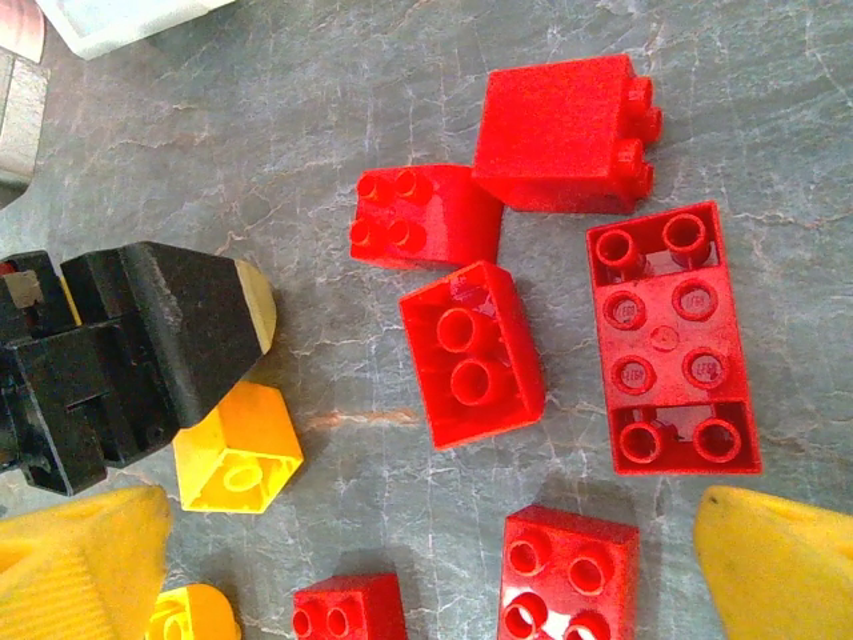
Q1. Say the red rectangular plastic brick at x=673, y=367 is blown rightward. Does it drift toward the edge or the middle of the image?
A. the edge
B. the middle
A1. A

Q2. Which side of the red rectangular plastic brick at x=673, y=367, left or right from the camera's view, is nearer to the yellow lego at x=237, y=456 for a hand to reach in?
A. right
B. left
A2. B

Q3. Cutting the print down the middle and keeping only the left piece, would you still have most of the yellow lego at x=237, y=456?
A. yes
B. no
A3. A

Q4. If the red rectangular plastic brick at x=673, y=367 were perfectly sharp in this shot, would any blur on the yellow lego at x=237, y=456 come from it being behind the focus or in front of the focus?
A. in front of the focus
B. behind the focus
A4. B

